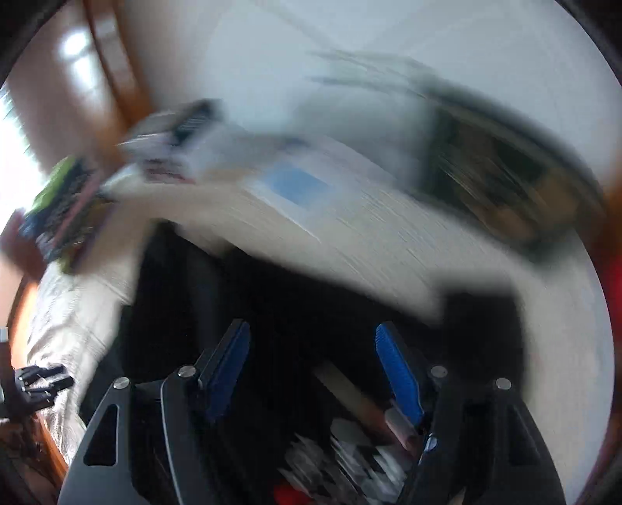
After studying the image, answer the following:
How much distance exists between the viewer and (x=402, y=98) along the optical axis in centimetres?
44.0

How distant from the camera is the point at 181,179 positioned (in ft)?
1.485

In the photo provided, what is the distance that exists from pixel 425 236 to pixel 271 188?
0.833 ft

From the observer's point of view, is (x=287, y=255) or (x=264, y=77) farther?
(x=264, y=77)

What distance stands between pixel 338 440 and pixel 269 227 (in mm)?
287

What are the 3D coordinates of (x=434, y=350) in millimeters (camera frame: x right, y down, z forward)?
(133, 94, 217)

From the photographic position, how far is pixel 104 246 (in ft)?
1.255

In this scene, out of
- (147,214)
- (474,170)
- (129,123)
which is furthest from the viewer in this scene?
(129,123)

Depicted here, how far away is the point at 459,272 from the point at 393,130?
0.429m

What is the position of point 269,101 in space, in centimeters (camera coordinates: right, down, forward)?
(-11.7, -47.5, 58.5)

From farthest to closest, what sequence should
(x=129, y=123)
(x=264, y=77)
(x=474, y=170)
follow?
(x=129, y=123), (x=264, y=77), (x=474, y=170)

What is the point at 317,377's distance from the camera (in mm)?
222

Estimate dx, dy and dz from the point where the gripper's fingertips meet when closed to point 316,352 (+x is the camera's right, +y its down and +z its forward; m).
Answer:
(0.007, 0.058, 0.109)

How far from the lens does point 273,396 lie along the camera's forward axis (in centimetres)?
21.5

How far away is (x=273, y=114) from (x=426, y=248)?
23.54 inches

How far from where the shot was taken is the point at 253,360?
23.8cm

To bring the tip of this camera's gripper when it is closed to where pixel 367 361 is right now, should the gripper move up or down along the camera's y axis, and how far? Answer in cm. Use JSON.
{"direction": "down", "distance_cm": 6.5}

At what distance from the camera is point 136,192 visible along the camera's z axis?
467 millimetres

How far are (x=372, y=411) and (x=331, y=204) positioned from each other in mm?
279

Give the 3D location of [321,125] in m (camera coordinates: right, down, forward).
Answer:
(0.034, -0.384, 0.592)

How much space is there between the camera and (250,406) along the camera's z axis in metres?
0.209

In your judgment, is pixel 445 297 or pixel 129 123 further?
pixel 129 123

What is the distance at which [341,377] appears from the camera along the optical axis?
0.219m

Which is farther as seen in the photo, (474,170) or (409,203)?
(409,203)

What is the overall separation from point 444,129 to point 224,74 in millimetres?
678

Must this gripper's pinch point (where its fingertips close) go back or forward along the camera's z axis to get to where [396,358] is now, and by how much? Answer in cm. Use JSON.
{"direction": "back", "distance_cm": 3.8}

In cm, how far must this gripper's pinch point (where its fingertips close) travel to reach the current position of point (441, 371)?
7.4
